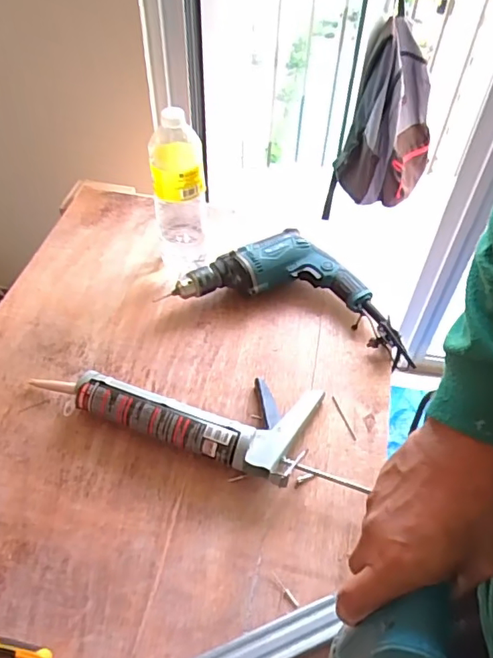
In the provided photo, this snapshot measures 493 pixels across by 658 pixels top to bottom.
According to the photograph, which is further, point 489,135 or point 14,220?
point 14,220

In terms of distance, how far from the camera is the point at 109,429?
666 millimetres

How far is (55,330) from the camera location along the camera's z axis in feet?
2.52

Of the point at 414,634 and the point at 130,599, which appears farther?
the point at 130,599

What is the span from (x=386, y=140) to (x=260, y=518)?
3.958ft

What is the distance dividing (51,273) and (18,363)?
18.3 cm

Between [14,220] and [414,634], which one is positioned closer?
[414,634]

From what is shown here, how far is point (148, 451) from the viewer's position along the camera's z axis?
0.65 meters

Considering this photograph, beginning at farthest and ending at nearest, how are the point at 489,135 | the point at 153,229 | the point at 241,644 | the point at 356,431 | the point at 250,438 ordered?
1. the point at 489,135
2. the point at 153,229
3. the point at 356,431
4. the point at 250,438
5. the point at 241,644

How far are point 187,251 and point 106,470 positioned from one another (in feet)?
1.19

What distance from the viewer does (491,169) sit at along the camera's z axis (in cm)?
113.5

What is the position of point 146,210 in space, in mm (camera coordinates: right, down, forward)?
(-182, -215, 945)

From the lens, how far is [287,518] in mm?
606

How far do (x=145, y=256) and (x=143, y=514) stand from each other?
43.7 centimetres

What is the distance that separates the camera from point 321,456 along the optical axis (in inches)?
25.86

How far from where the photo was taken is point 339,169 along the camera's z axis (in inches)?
60.26

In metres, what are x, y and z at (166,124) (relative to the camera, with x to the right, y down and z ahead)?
(-0.103, -0.264, 0.673)

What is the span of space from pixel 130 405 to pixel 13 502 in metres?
0.17

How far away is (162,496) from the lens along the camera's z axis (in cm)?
61.7

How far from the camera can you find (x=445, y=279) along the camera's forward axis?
140.2 cm

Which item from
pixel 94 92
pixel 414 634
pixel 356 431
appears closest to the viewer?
pixel 414 634

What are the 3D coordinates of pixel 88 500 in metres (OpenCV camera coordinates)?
(-0.185, 0.201, 0.612)

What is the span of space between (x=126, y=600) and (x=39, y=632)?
8.8 centimetres
